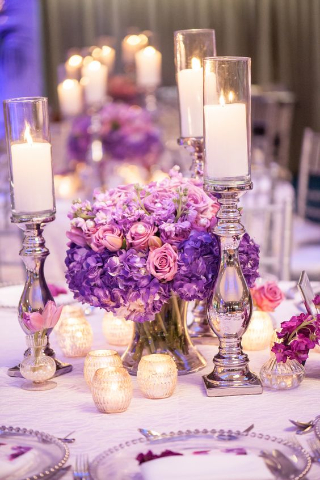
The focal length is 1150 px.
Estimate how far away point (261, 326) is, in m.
2.216
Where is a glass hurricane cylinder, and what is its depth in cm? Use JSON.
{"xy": [227, 120], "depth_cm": 197.1}
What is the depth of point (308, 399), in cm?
195.6
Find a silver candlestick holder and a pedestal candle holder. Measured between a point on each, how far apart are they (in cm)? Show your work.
Silver candlestick holder: at (230, 302), depth ≈ 198.6 cm
Pedestal candle holder: at (228, 218), depth ≈ 197.9 cm
Offset across the image ≈ 14.5 cm
Depth offset = 198.6 - 197.9 = 0.7 cm
Total distance = √(offset across the image² + depth offset²) = √(14.5² + 0.7²) = 14.5 cm
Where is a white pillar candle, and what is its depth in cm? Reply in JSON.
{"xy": [32, 175], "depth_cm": 209.8}
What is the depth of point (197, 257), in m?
2.011
